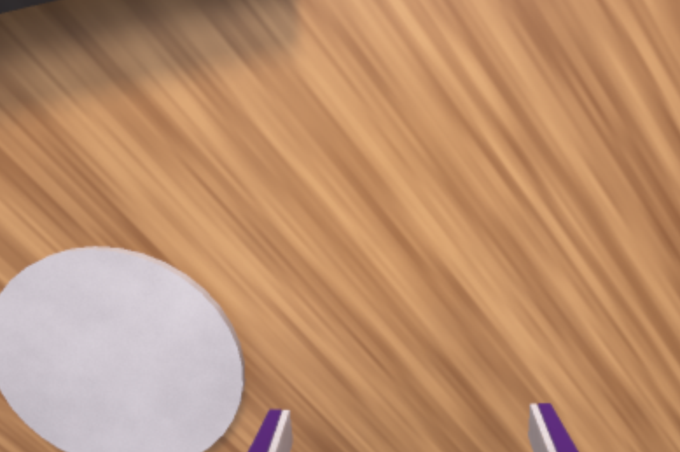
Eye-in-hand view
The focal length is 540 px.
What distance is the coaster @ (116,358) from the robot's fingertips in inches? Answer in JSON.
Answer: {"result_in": 5.3}
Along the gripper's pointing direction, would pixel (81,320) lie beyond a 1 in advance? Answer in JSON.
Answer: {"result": true}
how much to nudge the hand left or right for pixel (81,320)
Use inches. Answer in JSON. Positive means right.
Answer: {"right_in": -5.2}
